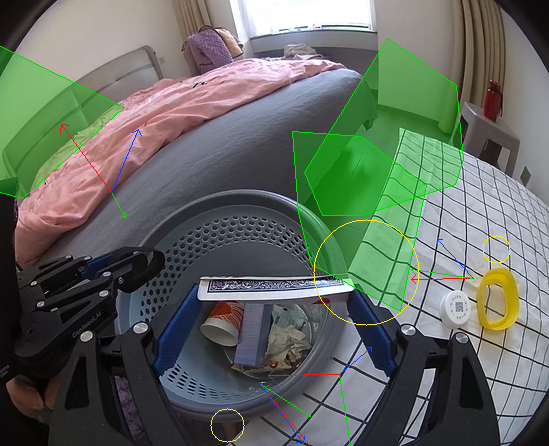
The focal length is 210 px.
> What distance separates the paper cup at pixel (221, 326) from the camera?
32.1 cm
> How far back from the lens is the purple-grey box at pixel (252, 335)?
33.2 cm
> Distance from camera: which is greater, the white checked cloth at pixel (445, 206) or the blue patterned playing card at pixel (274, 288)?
the white checked cloth
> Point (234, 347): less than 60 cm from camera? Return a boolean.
true
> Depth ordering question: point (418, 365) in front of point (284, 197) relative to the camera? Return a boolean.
true
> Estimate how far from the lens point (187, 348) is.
28.2 cm
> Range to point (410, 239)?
20.6 cm
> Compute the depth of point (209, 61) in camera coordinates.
127.0 cm
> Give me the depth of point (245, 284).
11.1 cm
